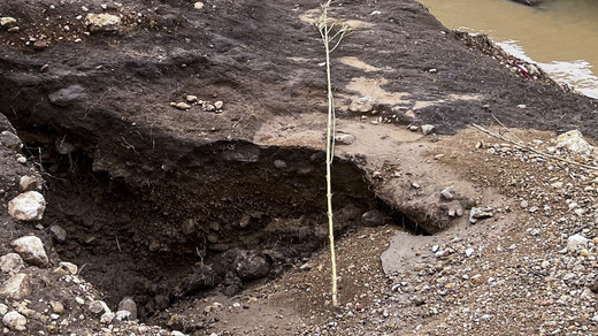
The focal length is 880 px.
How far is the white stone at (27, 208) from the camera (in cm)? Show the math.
Edges: (7, 206), (45, 206)
Actual size ~ 14.9 cm
Size in the image = 45 - 7 = 38 px
Distance = focal length * actual size / size in the image = 880 * 14.9 / 38 = 345.1 cm
